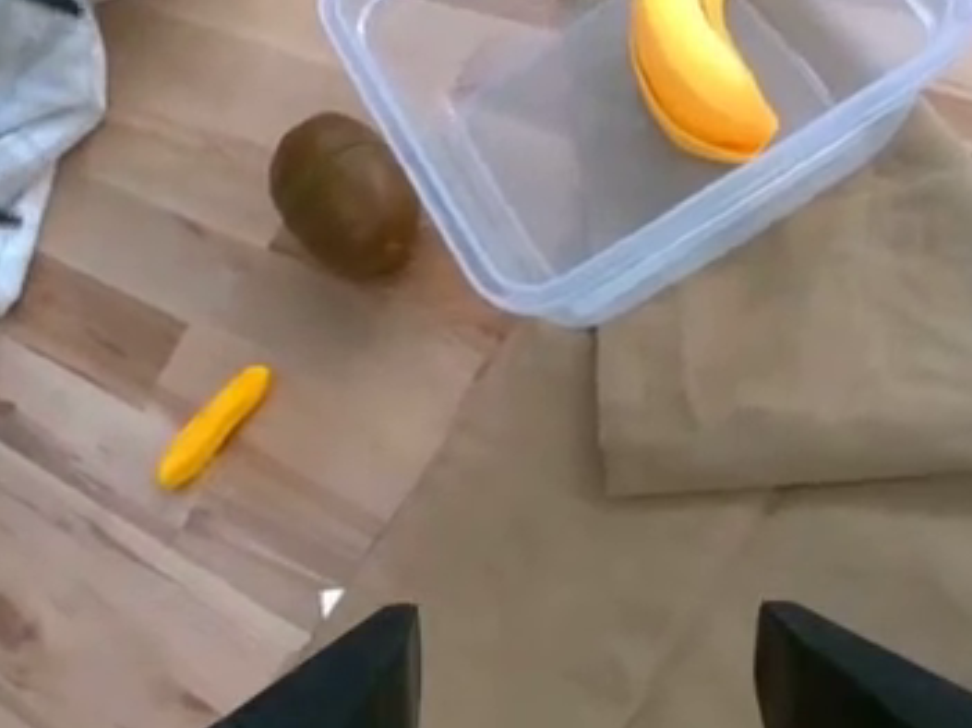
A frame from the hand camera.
From the point of view of a person staring straight into this camera, is the brown cloth at <882, 364> toward their right or left? Left.
Which way should a virtual pan shift the view, right or left, so that the yellow banana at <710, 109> drifts toward the edge? Left.
Which side should I shove the yellow banana from, right or left, so it slides out of the frame across the closer side edge? Left.
If the image were flipped top to bottom before planning, on which side, left or right, would the brown cloth at <882, 364> appear? Right.
If the robot's rightward approach in the camera view was meant to end in line with the kiwi, which error did it make, overshot or stopped short? Overshot.
